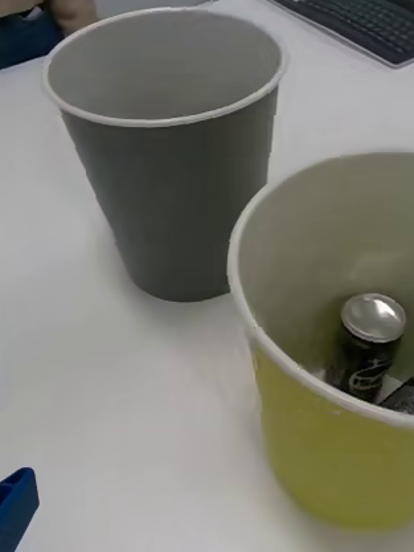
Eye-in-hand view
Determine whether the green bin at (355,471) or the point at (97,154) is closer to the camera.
The green bin at (355,471)
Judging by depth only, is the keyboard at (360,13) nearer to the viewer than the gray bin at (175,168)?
No
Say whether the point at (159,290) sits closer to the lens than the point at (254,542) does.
No
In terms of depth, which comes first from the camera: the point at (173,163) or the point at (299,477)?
The point at (299,477)
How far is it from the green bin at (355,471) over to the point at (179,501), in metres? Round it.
0.18m
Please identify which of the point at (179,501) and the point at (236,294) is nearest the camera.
The point at (236,294)
